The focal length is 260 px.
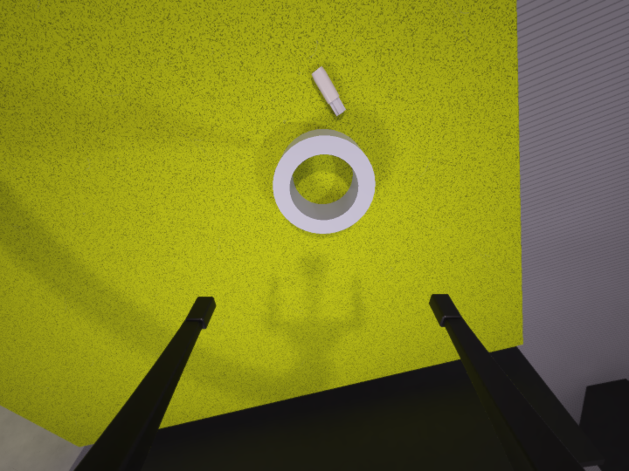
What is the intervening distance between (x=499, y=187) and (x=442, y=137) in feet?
0.35

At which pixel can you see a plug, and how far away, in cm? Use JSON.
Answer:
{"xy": [328, 90], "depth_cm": 26.6}

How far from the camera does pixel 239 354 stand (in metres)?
0.50

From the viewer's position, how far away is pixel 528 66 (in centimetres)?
84.7

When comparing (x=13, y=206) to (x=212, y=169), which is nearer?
(x=212, y=169)

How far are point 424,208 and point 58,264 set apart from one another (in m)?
0.55

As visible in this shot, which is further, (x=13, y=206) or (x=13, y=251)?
(x=13, y=251)

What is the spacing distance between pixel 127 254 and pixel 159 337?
0.18 m

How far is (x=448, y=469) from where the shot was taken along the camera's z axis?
17.12 inches

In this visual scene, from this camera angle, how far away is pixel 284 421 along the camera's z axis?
23.89 inches

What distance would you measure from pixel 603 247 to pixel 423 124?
152.1 centimetres

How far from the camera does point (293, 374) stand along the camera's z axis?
53.4cm

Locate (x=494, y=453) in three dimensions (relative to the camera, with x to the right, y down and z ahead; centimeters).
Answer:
(30.1, 36.3, 42.9)

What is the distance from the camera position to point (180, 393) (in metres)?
0.57

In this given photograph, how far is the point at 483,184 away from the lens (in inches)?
13.03

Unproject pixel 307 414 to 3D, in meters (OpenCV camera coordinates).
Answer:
(-0.015, 0.417, 0.599)

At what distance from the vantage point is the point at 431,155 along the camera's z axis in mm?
313

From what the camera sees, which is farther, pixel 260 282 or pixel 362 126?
pixel 260 282
